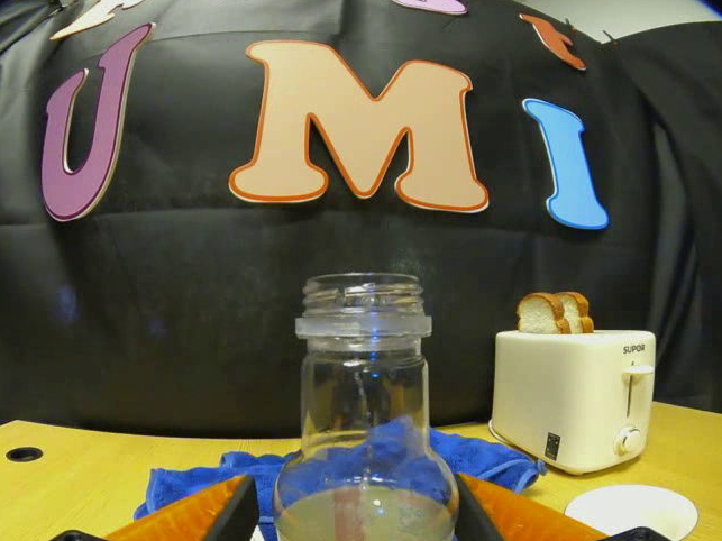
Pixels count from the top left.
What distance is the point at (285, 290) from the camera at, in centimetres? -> About 41 cm
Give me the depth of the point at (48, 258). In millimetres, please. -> About 370 mm
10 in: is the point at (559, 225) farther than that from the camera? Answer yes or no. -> Yes
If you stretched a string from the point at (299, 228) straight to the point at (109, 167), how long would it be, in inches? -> About 11 in
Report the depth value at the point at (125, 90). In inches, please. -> About 15 in
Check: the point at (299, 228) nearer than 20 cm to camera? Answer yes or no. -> No
